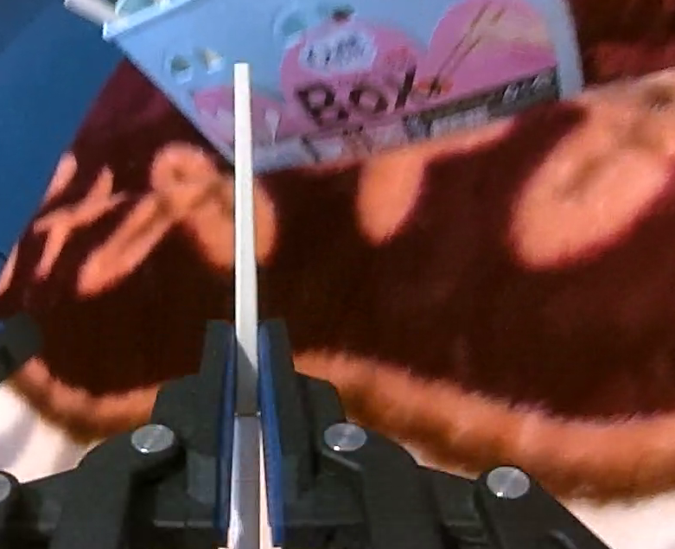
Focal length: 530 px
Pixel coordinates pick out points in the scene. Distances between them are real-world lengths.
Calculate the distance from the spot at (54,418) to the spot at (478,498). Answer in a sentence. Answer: It comes to 230 millimetres.
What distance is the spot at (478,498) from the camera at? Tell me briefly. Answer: Close to 74 millimetres.
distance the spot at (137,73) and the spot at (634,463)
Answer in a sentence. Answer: I get 456 millimetres.
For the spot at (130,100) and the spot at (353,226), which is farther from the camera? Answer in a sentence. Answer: The spot at (130,100) is farther.
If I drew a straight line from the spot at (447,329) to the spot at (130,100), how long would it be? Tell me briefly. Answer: Looks like 340 millimetres.
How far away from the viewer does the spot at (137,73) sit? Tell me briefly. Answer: Roughly 421 millimetres from the viewpoint.
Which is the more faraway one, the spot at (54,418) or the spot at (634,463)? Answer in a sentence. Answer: The spot at (54,418), it's more distant.
